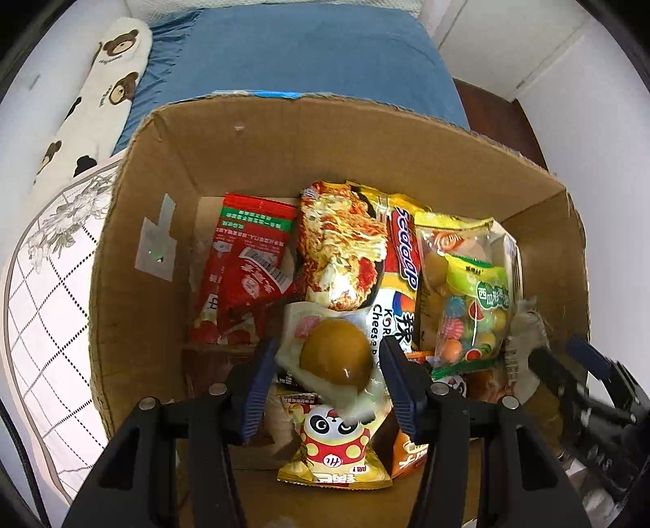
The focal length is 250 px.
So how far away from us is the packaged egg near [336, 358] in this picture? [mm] It's roughly 100 millimetres from the lens.
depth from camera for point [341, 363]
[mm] It's 100 millimetres away.
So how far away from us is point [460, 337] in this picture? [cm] Around 15.1 centimetres.
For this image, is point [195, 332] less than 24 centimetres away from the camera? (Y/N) Y
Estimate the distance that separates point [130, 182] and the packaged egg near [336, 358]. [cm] Somewhere around 12.9 centimetres.
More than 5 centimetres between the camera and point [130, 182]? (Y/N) Y
